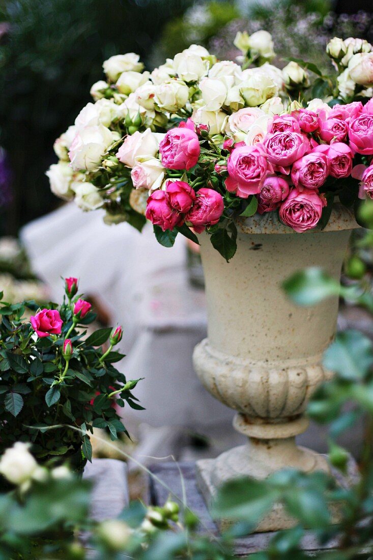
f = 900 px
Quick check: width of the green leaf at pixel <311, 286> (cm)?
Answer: ~2.7cm.
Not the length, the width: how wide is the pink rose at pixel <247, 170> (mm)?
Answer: ~59mm.
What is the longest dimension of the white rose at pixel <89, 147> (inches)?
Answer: ~2.4in.
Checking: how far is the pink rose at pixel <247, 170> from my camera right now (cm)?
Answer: ~95.3cm.
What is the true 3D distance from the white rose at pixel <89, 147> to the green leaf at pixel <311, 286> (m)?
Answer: ~0.456m.
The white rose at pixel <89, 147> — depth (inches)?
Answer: ~41.0in.
